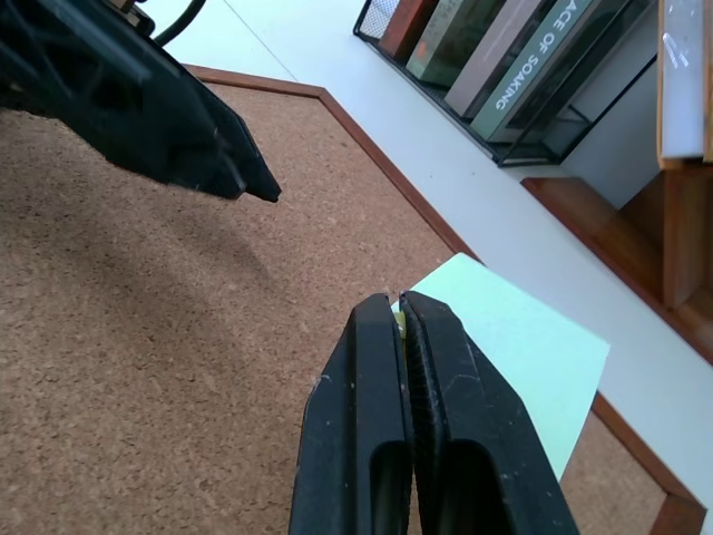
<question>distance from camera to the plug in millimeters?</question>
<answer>no plug visible</answer>
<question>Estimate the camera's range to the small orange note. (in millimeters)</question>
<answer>no small orange note visible</answer>
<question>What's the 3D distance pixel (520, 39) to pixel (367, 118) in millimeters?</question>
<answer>214</answer>
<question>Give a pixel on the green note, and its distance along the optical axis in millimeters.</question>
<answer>(517, 348), 105 mm</answer>
